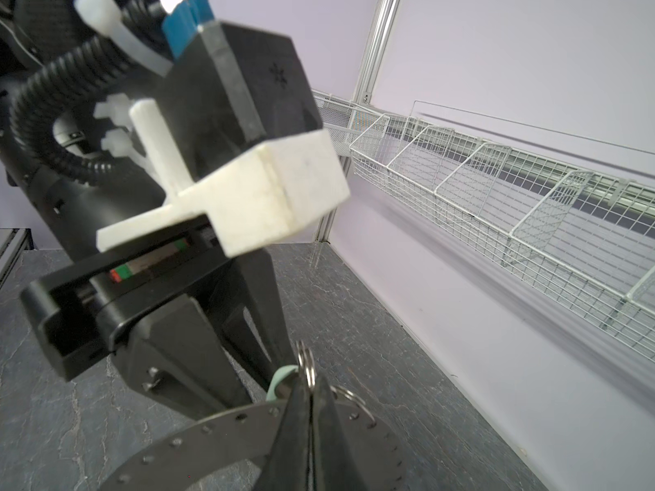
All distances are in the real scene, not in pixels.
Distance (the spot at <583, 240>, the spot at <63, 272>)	55.7 cm
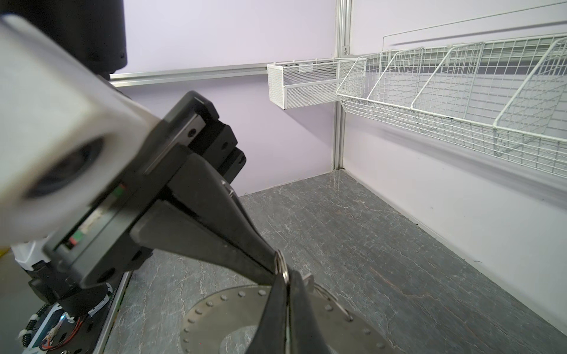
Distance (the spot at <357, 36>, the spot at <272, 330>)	76.1 cm
